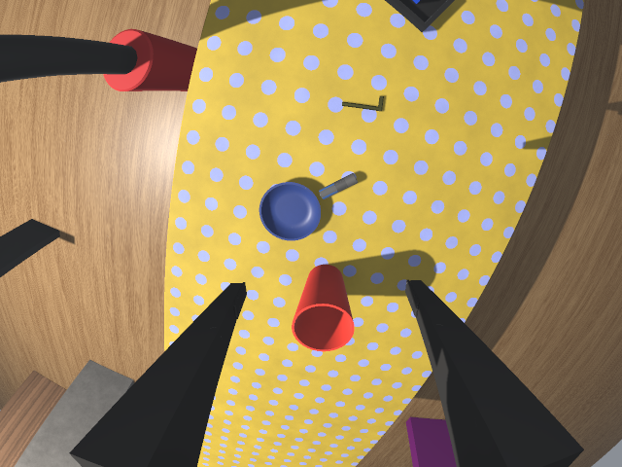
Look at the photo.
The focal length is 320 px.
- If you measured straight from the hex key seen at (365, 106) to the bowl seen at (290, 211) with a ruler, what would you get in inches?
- 6.7 in
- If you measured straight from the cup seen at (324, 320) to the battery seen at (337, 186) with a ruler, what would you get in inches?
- 7.1 in
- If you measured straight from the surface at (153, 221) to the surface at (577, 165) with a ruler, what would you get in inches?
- 73.1 in
